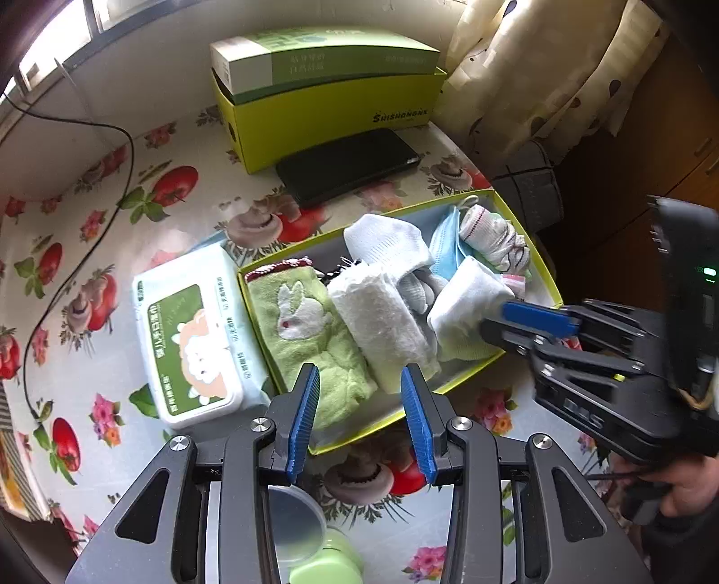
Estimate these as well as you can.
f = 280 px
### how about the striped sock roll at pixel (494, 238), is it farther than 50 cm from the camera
no

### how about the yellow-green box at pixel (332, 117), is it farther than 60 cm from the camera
no

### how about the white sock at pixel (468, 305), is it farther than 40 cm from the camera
no

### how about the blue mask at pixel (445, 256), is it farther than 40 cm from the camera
no

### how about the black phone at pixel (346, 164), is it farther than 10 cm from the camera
yes

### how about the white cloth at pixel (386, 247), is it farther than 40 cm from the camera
no

